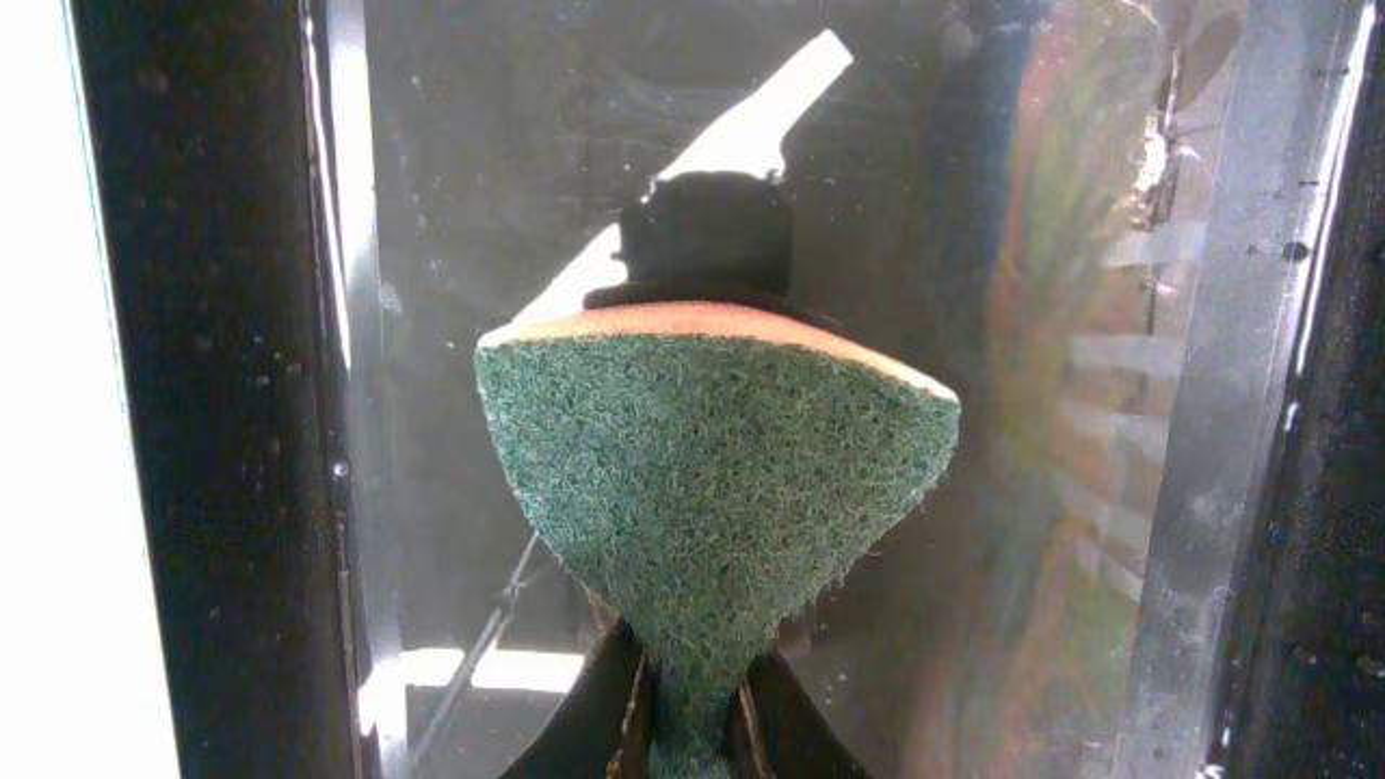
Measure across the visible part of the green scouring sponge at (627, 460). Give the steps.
Real span ≈ 5.0 cm
Edges: (476, 353), (814, 592)
Span in pixels = √((814 - 476)² + (592 - 353)²) = 414 px
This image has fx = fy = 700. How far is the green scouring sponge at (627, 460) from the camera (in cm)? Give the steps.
Distance from the camera = focal length × real span / span in pixels = 700 × 5.0 / 414 = 8.5 cm
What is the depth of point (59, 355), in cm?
12.9
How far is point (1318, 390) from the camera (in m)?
0.12
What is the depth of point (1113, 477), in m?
0.13
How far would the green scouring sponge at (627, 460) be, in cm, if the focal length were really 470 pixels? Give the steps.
Distance from the camera = focal length × real span / span in pixels = 470 × 5.0 / 414 = 5.7 cm
